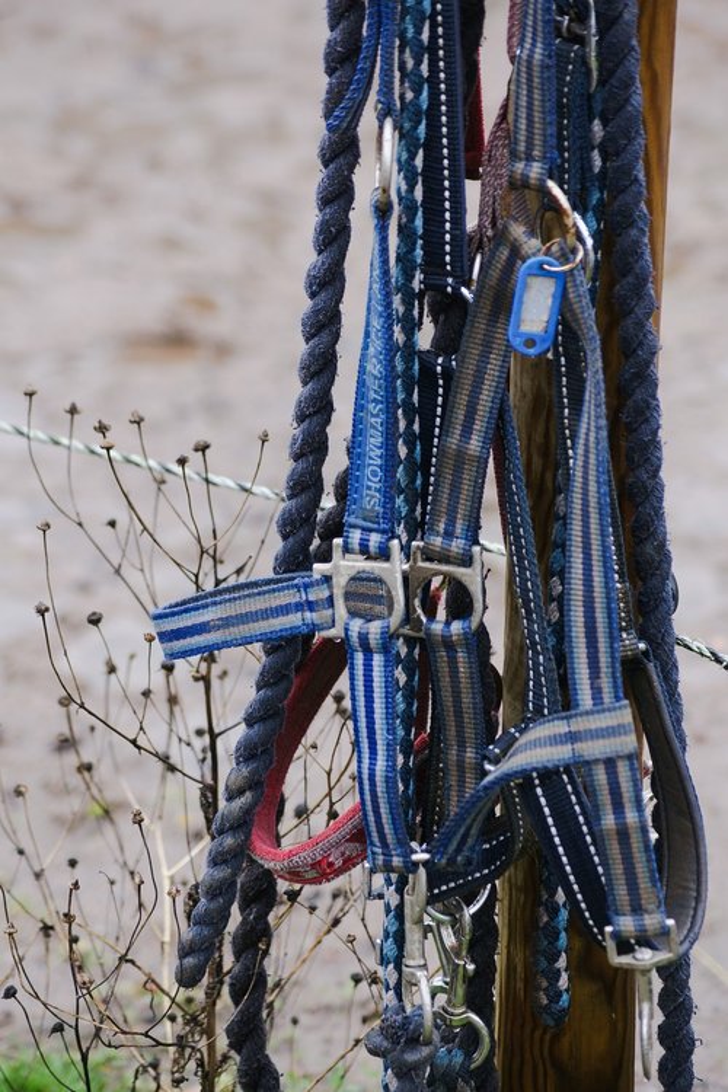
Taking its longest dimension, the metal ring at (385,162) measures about 1.9 inches.
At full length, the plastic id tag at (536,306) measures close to 2.0 inches.
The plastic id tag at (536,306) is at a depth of 41.5 inches.
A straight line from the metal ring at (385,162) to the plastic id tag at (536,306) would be 4.1 inches long.
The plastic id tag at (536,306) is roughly 0.9 inches across.
